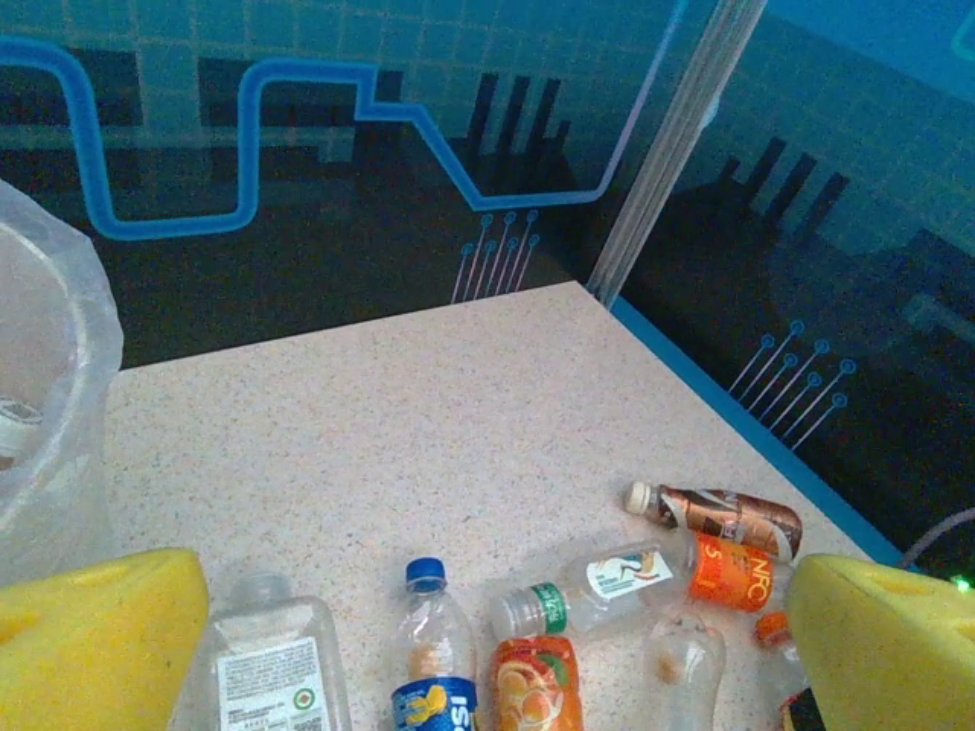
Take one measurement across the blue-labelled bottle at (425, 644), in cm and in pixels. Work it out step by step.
Actual size ~ 5.6 cm
Edges: (395, 644), (474, 644)
Size in the image = 474 - 395 = 79 px
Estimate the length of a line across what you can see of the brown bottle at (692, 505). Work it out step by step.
Actual size ~ 16.3 cm
Edges: (630, 487), (800, 538)
Size in the image = sqrt((800 - 630)**2 + (538 - 487)**2) = 177 px
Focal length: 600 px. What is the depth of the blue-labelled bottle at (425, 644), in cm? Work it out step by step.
Distance from the camera = focal length * actual size / size in the image = 600 * 5.6 / 79 = 42.5 cm
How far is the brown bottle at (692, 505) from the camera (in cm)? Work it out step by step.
Distance from the camera = focal length * actual size / size in the image = 600 * 16.3 / 177 = 55.3 cm
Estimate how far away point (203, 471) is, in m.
0.513
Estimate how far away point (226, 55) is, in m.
0.443
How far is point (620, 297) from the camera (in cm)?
93.9
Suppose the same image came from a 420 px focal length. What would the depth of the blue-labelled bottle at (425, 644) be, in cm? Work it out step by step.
Distance from the camera = focal length * actual size / size in the image = 420 * 5.6 / 79 = 29.8 cm
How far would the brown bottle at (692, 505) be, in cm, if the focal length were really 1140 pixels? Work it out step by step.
Distance from the camera = focal length * actual size / size in the image = 1140 * 16.3 / 177 = 105.0 cm
